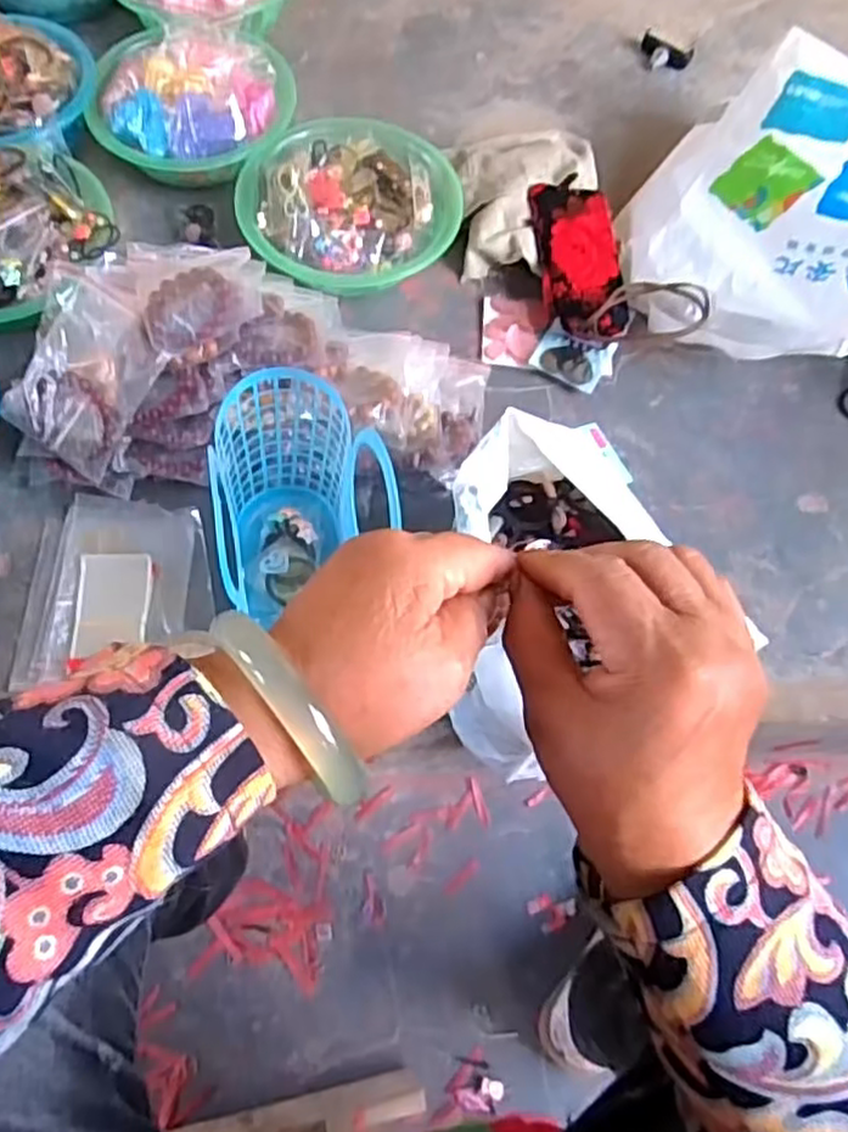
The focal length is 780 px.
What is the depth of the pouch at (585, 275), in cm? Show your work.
Endpoints: (566, 184), (593, 342)
Real span ≈ 17.6 cm
Span in pixels = √((593 - 566)² + (342 - 184)²) = 160 px
Depth = focal length × real span / span in pixels = 780 × 17.6 / 160 = 85.8 cm
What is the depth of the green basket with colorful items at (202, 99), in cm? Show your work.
Endpoints: (85, 111), (295, 109)
Real span ≈ 24.4 cm
Span in pixels = √((295 - 85)² + (111 - 109)²) = 210 px
Depth = focal length × real span / span in pixels = 780 × 24.4 / 210 = 90.6 cm
